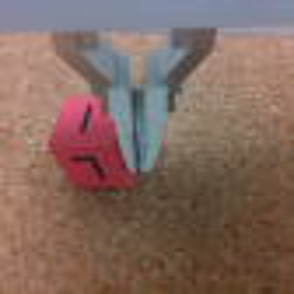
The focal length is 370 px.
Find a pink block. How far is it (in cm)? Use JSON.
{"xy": [85, 141], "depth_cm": 16.5}
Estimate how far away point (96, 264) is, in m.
0.17
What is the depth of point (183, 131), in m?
0.22
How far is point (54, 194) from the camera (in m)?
0.20
